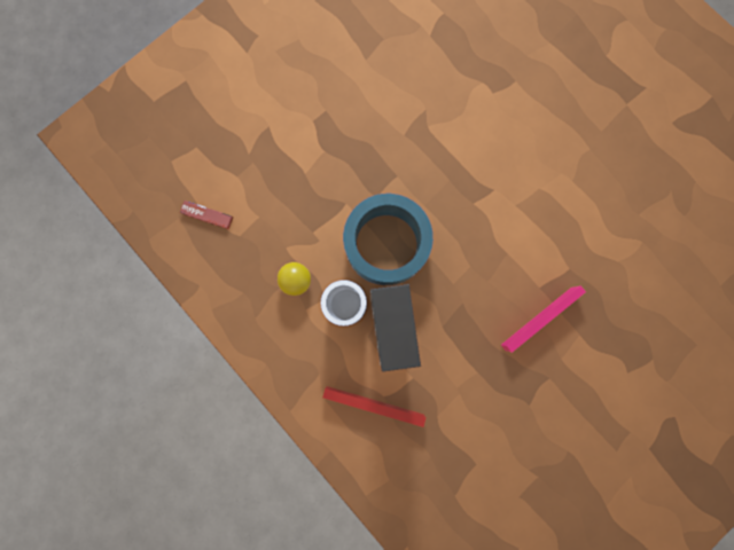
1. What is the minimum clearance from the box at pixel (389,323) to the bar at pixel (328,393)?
About 0.05 metres
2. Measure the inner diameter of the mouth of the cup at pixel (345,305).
About 0.04 metres
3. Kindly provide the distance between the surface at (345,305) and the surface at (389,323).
About 0.15 metres
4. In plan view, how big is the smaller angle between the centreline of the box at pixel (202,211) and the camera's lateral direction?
About 19°
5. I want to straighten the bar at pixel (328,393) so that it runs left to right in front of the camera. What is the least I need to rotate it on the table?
About 16°
